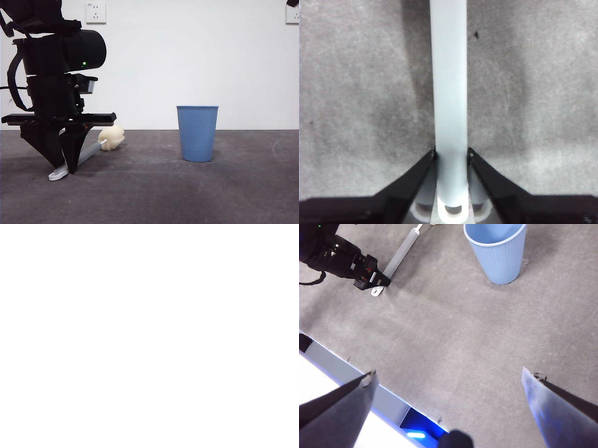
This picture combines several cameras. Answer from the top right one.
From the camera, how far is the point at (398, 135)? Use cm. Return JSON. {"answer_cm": 13}
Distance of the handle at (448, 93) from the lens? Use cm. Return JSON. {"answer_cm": 11}
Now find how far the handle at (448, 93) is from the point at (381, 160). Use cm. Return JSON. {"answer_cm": 6}
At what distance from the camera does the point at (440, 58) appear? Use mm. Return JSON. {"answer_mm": 108}
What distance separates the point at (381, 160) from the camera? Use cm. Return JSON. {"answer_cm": 13}
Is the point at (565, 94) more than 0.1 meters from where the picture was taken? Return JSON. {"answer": true}
